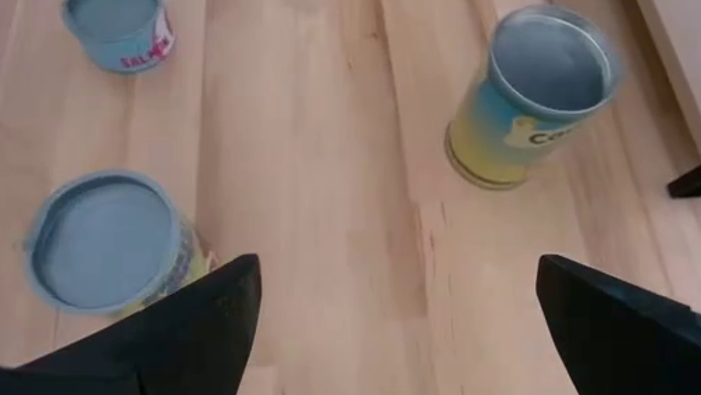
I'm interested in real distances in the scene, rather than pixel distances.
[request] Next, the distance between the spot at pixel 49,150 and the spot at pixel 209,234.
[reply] 4.9 inches
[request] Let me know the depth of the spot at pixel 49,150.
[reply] 11.8 inches
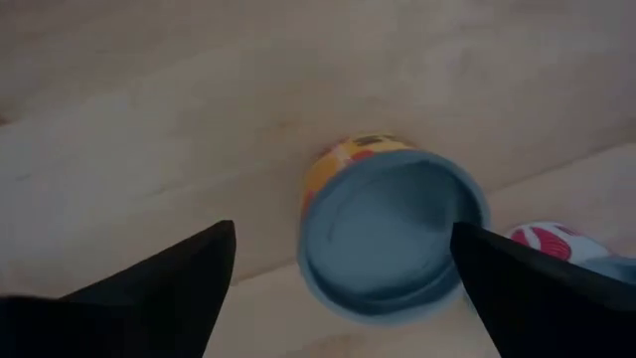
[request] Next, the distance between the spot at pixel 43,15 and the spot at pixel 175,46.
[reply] 1.7 inches
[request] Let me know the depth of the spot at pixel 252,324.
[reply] 6.4 inches
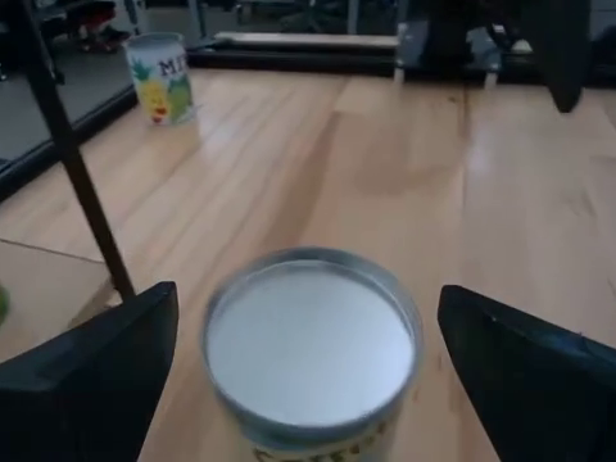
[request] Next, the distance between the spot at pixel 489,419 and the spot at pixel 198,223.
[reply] 10.6 inches
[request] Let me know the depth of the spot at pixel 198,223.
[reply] 12.7 inches
